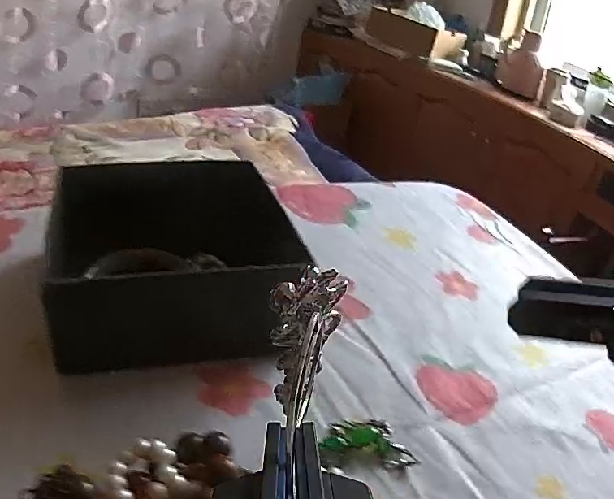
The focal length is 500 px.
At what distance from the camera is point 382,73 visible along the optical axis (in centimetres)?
184.7

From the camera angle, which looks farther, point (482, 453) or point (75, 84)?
point (75, 84)

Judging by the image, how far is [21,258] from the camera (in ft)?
0.958

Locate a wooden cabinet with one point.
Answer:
(535, 151)

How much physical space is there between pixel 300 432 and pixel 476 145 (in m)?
1.563

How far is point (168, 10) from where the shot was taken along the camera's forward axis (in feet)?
6.065

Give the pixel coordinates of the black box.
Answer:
(170, 273)

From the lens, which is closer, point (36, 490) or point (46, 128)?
point (36, 490)

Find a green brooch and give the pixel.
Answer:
(365, 444)

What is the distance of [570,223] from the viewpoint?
50.13 inches

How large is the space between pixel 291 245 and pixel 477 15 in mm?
2044

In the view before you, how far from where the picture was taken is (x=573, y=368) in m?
0.297

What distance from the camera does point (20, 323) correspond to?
0.242 metres

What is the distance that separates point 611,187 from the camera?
1196 mm

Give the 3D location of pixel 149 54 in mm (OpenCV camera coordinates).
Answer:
(-645, -832, 1920)

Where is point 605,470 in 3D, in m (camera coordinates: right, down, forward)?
(0.169, 0.117, 0.223)

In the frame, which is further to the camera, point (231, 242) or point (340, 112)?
point (340, 112)

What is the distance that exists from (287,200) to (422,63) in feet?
4.809

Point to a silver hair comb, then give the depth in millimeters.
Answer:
[304, 330], 129 millimeters

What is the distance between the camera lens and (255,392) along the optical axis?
0.235m

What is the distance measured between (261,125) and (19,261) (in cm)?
111.5
